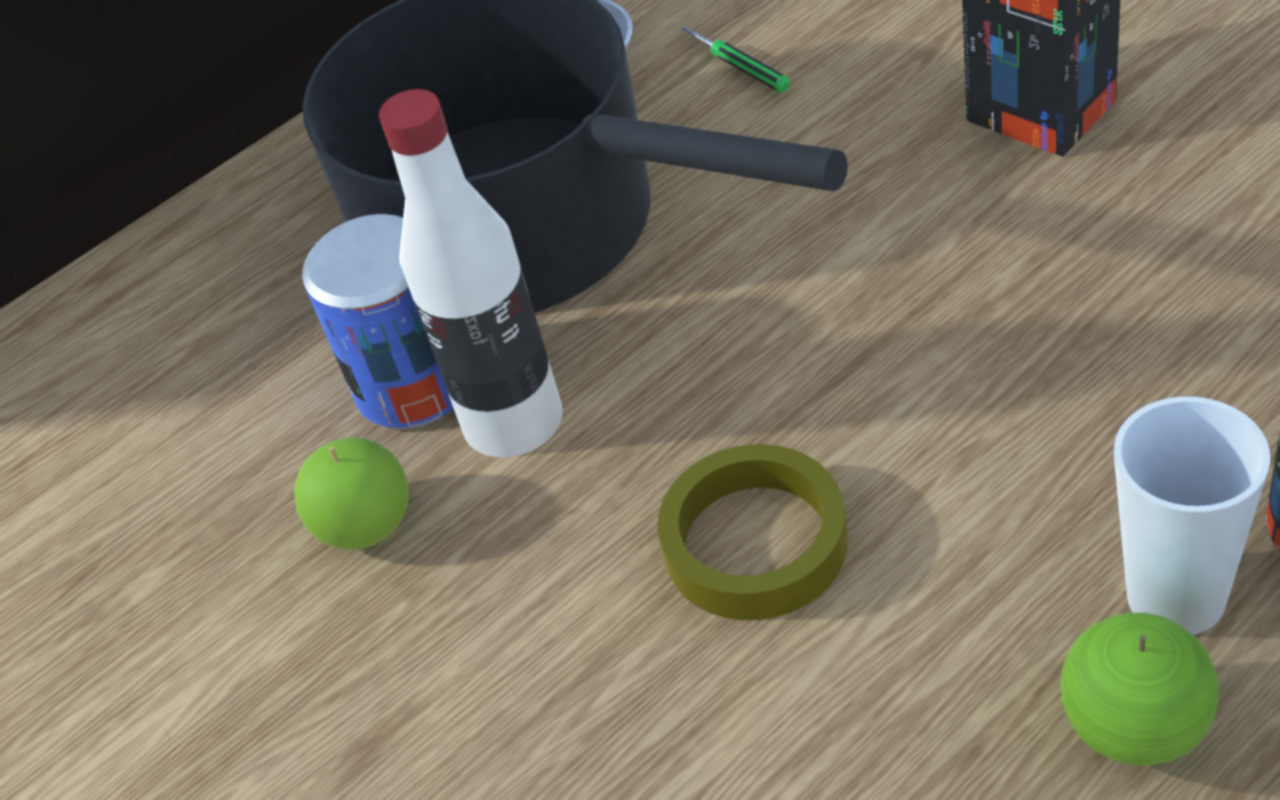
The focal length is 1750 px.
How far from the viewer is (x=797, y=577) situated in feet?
2.905

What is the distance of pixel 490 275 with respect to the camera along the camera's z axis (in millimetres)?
908

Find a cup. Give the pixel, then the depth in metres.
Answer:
[1186, 470], 0.836 metres

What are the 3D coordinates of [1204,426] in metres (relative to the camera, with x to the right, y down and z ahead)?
(0.262, 0.012, 0.814)

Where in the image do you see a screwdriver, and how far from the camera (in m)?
(745, 63), 1.192 m

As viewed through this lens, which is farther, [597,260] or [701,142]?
[597,260]

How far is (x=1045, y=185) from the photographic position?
108.0 cm

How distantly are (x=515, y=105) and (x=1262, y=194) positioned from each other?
1.599 feet

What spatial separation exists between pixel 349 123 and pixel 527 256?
174mm

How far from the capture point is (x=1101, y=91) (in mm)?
1097

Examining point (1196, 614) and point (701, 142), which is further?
point (701, 142)

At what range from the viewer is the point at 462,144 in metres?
1.196

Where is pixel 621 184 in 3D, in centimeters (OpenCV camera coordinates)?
(-1.1, -13.1, 106.6)

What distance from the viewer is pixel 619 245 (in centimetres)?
108.8

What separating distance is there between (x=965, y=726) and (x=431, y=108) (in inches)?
15.53

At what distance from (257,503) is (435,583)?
13.2cm

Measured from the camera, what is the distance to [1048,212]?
1064mm

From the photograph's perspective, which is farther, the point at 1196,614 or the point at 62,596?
the point at 62,596

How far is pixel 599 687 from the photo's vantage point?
35.04 inches
